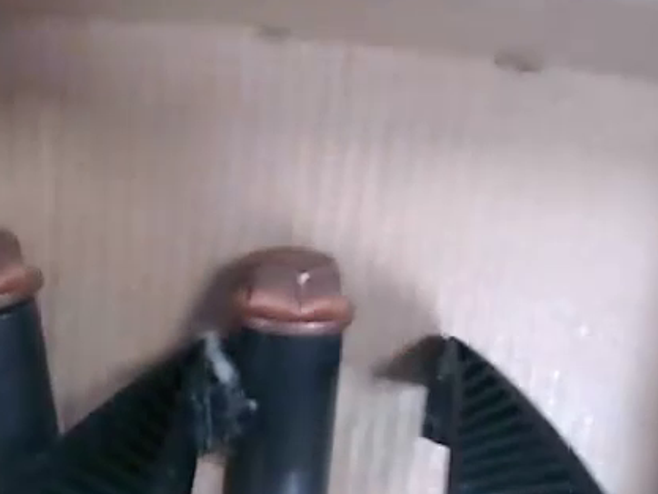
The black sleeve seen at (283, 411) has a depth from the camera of 4.4 inches.
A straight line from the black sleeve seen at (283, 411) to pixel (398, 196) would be 1.7 inches long.
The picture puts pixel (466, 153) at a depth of 5.0 inches.
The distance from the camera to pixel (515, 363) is 5.3 inches.
